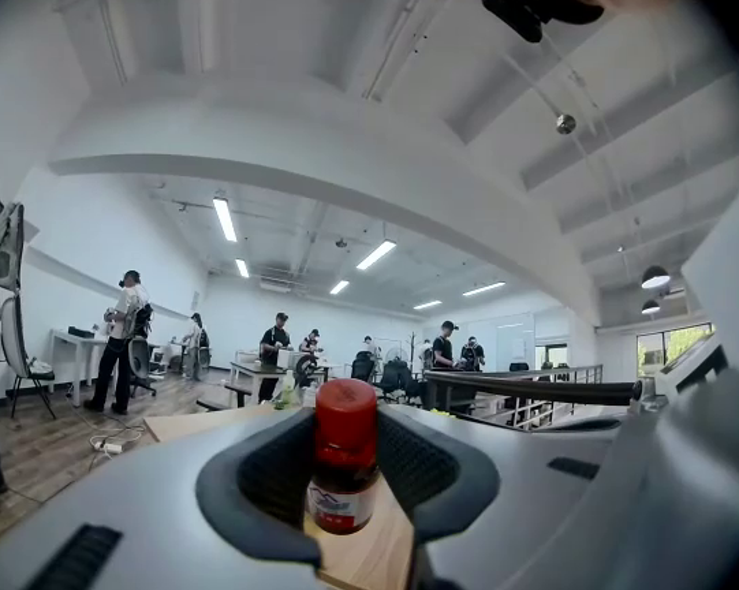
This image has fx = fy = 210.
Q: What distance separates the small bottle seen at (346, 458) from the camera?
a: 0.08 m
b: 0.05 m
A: a
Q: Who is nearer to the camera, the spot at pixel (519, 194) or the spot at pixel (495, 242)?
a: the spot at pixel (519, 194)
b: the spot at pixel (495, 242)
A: b
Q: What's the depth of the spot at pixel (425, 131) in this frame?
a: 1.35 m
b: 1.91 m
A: b
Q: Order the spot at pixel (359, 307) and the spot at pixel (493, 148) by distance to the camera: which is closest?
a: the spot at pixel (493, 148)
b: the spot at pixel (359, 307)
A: a
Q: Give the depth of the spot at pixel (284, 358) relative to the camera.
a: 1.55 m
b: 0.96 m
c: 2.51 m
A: c
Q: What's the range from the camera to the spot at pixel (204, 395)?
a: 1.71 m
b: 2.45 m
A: b
